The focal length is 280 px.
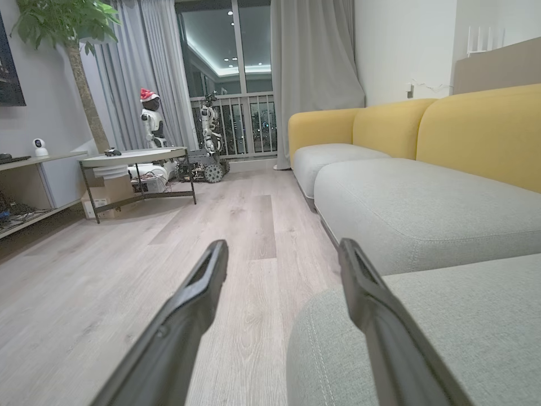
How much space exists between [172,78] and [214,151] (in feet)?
3.617

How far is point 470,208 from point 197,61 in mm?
3756

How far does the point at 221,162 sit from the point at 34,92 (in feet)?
5.743

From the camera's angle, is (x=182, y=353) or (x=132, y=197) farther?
(x=132, y=197)

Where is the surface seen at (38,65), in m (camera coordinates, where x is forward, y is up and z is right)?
(2.370, 1.154, -1.938)

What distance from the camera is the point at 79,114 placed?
2.741m

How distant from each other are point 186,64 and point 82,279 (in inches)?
124.79

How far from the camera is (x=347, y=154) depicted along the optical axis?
71.23 inches

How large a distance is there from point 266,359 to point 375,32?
302.0 cm

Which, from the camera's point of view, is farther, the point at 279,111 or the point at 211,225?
the point at 279,111

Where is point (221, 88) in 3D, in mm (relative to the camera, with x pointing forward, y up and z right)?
(3695, 1485, -641)

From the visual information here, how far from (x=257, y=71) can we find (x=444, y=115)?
111.68 inches

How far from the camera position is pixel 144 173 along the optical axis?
279.5 cm

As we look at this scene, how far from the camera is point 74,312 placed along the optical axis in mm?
1066

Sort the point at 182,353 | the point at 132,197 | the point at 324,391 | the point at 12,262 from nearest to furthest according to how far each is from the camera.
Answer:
the point at 182,353, the point at 324,391, the point at 12,262, the point at 132,197

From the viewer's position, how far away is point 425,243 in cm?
60.2

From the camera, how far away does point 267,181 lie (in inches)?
112.45

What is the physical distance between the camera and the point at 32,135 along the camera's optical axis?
2.221 metres

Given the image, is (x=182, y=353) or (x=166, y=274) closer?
(x=182, y=353)

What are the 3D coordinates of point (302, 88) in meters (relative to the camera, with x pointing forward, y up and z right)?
(3.276, 1.337, 0.381)

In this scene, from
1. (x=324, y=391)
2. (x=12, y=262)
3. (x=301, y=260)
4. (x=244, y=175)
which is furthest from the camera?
(x=244, y=175)

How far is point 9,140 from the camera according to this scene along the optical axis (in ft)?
6.623

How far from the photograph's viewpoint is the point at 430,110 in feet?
4.829
